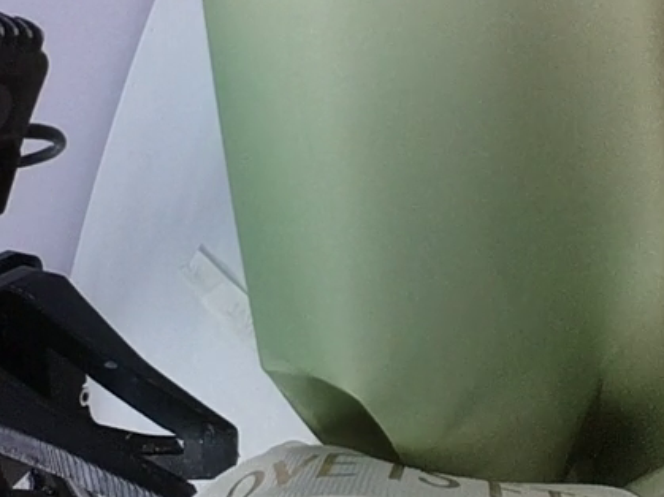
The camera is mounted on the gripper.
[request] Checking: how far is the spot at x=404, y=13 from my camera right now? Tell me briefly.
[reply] It's roughly 6.3cm from the lens.
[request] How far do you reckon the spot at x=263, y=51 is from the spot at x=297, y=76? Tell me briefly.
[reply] approx 0.6cm
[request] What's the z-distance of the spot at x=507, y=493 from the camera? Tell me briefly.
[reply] Around 7.7cm.
